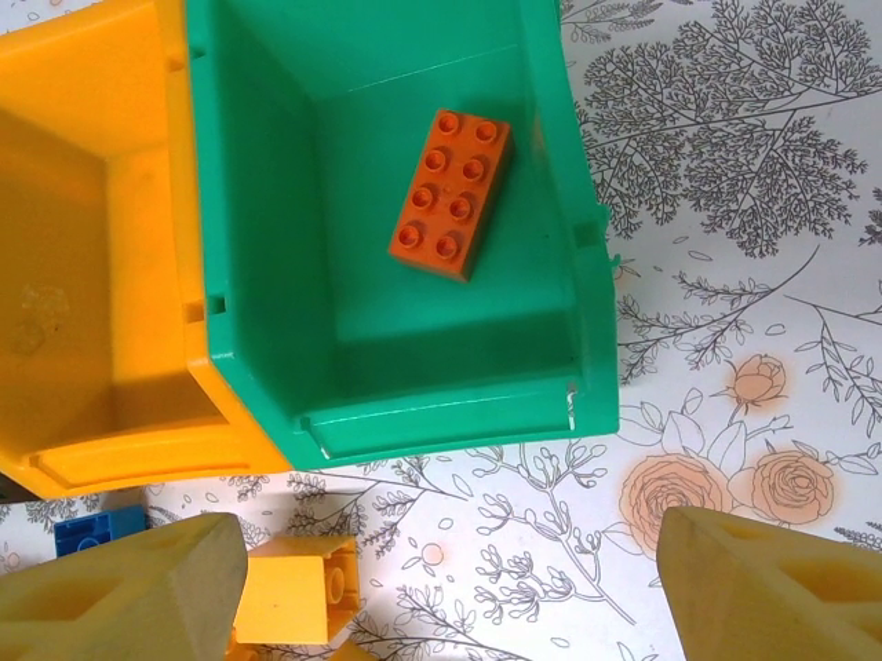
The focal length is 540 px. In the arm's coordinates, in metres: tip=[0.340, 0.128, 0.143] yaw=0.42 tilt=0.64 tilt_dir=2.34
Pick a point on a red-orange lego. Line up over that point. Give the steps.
Red-orange lego: pixel (463, 159)
Going straight down, the gripper lands at: (528, 467)
Error right in the image ≈ -0.018 m
Error up in the image ≈ 0.122 m
Image right, in the arm's axes = (cos(yaw), sin(yaw)) = (cos(0.42), sin(0.42)) = (0.913, 0.408)
Image up, in the arm's axes = (-sin(yaw), cos(yaw)) = (-0.408, 0.913)
Move = error right · image right + error up · image up = -0.018 · (0.913, 0.408) + 0.122 · (-0.408, 0.913) = (-0.066, 0.104) m
Goal = tip + move = (0.340, 0.128) + (-0.066, 0.104) = (0.274, 0.232) m
Length of the move = √((-0.066)² + 0.104²) = 0.123 m
Lined up already (within 0.02 m)? 0.123 ≥ 0.02, so no
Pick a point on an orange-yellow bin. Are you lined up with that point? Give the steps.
Orange-yellow bin: pixel (115, 398)
Going straight down, the gripper lands at: (528, 467)
Error right in the image ≈ -0.197 m
Error up in the image ≈ 0.031 m
Image right, in the arm's axes = (cos(yaw), sin(yaw)) = (cos(0.42), sin(0.42)) = (0.913, 0.408)
Image up, in the arm's axes = (-sin(yaw), cos(yaw)) = (-0.408, 0.913)
Move = error right · image right + error up · image up = -0.197 · (0.913, 0.408) + 0.031 · (-0.408, 0.913) = (-0.193, -0.052) m
Goal = tip + move = (0.340, 0.128) + (-0.193, -0.052) = (0.147, 0.076) m
Length of the move = √((-0.193)² + (-0.052)²) = 0.200 m
Lined up (within 0.02 m)? 0.200 ≥ 0.02, so no
